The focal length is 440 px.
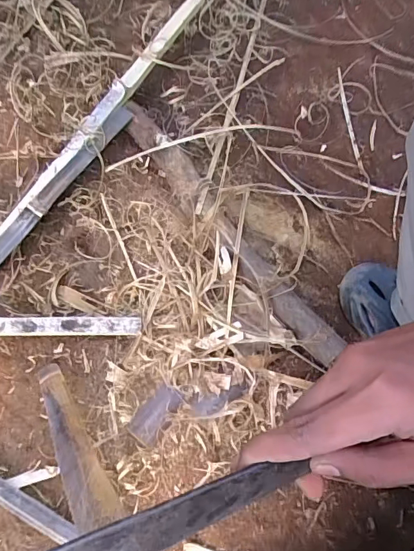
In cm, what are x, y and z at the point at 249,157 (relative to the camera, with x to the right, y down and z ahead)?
(7.4, -20.7, 76.6)

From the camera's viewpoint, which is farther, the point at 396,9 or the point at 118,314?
the point at 396,9

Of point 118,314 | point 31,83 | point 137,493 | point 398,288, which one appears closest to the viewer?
point 398,288

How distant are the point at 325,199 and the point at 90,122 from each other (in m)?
0.42

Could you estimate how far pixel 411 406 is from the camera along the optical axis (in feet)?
0.67

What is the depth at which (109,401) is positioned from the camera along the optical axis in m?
0.64

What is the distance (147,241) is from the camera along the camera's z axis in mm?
727

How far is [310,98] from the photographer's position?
82.1 cm

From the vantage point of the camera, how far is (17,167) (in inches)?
32.16

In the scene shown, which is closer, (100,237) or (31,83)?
(100,237)

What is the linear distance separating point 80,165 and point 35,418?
409 mm

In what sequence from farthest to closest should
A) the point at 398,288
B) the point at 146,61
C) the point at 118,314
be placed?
1. the point at 146,61
2. the point at 118,314
3. the point at 398,288

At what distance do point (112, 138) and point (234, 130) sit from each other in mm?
215

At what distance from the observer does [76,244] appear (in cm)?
76.2

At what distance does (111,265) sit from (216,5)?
55.6 centimetres

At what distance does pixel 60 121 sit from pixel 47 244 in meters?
0.25

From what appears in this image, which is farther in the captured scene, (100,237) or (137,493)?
(100,237)

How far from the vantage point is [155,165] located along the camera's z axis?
77.3 cm

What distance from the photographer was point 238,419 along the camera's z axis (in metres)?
0.64

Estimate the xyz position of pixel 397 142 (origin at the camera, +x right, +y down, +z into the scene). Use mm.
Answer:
(341, -239, 787)

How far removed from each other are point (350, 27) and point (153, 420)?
0.80 m

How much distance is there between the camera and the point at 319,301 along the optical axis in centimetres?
70.4

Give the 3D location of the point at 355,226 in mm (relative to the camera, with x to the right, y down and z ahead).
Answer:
(246, -82, 729)
